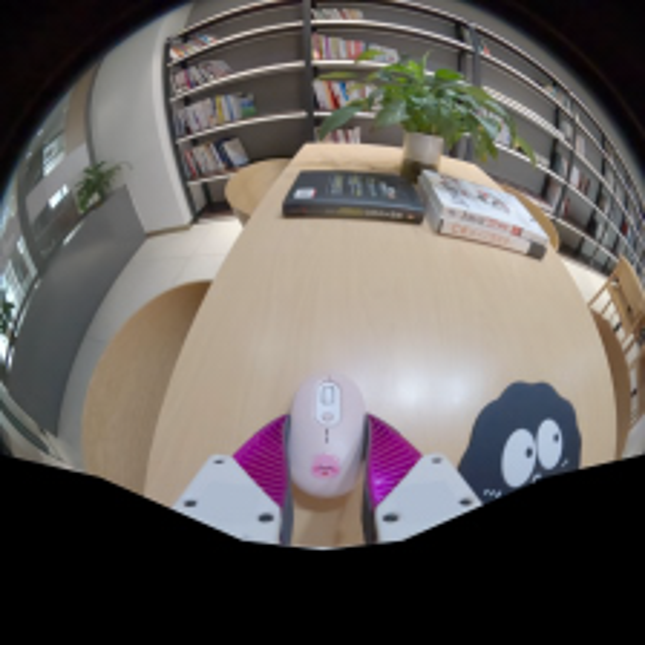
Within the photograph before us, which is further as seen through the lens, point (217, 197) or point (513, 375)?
point (217, 197)

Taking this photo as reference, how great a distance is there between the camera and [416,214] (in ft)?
1.262

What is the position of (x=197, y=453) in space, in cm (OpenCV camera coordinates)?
(-11.8, 12.3, 19.0)

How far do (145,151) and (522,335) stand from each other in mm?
2402

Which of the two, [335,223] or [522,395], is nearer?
[522,395]

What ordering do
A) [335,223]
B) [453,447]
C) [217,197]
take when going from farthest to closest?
[217,197]
[335,223]
[453,447]

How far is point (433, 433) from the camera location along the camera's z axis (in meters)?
0.198

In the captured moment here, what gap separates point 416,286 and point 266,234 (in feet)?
0.814

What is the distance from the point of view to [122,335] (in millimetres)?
303

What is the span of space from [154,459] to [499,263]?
0.551 meters

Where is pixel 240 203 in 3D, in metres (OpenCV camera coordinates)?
(-0.234, -0.336, 0.632)

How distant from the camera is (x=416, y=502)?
0.067 meters

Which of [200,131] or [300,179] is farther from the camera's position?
[200,131]

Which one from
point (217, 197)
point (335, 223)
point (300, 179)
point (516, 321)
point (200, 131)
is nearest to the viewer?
point (516, 321)

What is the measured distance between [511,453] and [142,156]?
2490mm

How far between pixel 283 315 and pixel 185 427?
0.165 m

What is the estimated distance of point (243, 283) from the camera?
1.050 ft

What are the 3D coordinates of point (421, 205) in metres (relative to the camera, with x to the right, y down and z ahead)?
(0.174, -0.204, 0.386)

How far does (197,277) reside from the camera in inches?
60.08

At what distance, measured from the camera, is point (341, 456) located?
12.1cm

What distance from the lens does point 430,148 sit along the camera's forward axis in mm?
444

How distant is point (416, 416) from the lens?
20.9 cm

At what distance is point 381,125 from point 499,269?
0.341 metres
